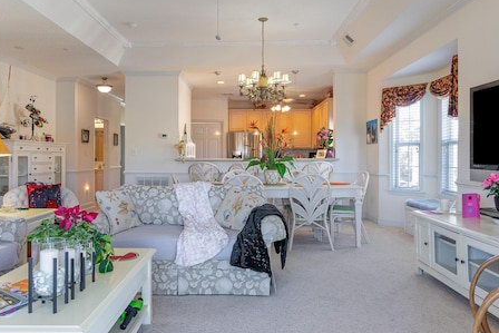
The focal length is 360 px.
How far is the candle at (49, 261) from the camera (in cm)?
167.3
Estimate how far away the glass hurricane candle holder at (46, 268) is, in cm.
165.0
